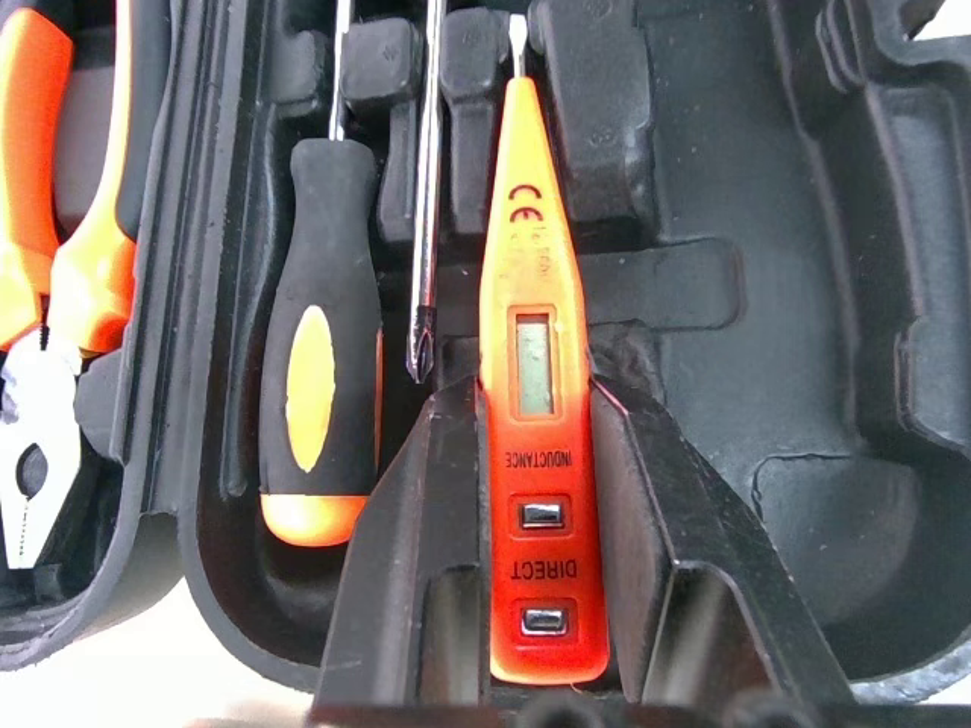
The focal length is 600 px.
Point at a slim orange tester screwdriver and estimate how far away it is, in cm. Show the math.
Location: (536, 381)
Edge pixels: (481, 351), (586, 348)
Size in pixels = √((586 − 481)² + (351 − 348)²) = 105 px
Physical size ≈ 1.6 cm
Distance from the camera = focal length × physical size / size in pixels = 600 × 1.6 / 105 = 9.1 cm
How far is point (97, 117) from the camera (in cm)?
14.5
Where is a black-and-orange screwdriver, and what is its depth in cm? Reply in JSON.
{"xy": [314, 381], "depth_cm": 11.4}
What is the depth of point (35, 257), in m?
0.136
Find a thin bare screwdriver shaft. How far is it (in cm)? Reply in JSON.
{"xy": [428, 197], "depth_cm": 12.0}
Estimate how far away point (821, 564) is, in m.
0.106
